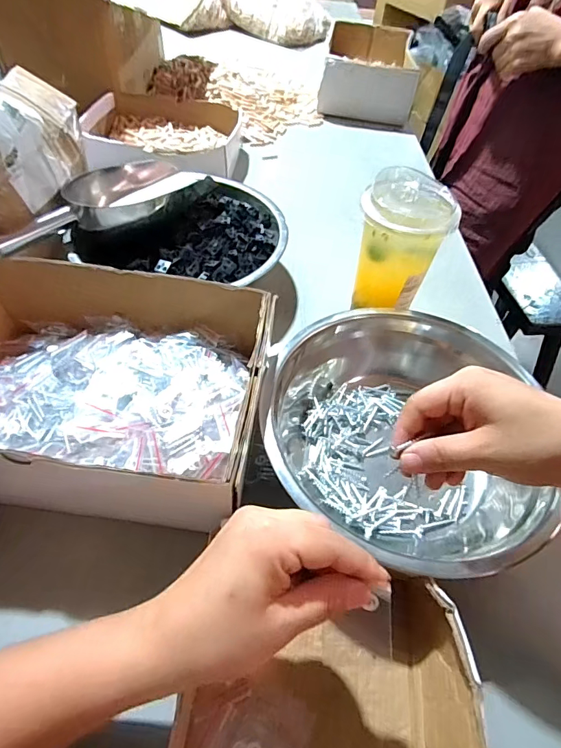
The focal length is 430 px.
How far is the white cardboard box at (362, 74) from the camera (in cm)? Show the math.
Endpoints: (378, 26), (363, 122)
Physical span ≈ 21.6 cm
Apparent span = √((378 - 363)² + (122 - 26)²) = 97 px
Distance from the camera = focal length · physical span / apparent span = 430 · 21.6 / 97 = 95.8 cm
